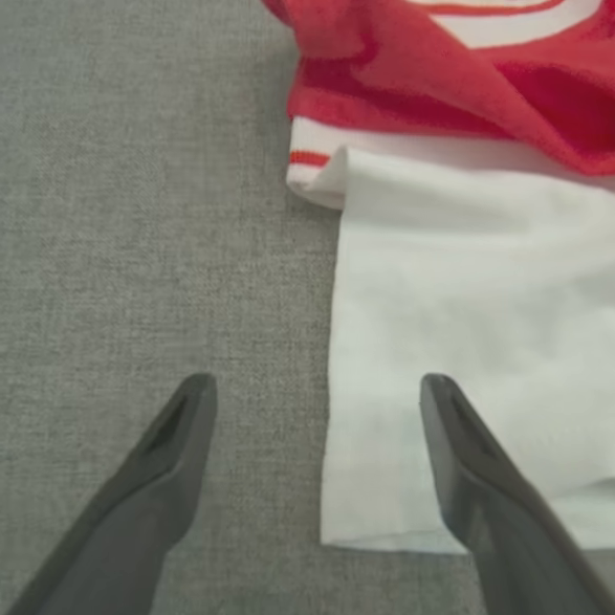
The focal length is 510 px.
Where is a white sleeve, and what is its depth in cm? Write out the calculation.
Pixel: (597, 346)
Endpoints: (597, 548), (613, 194)
Size in pixels = sqrt((613 - 597)^2 + (548 - 194)^2) = 354 px
Physical size: about 8.0 cm
Depth = focal length * physical size / size in pixels = 510 * 8.0 / 354 = 11.5 cm
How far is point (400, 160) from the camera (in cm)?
11.5
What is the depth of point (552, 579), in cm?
6.4
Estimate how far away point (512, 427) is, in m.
0.114
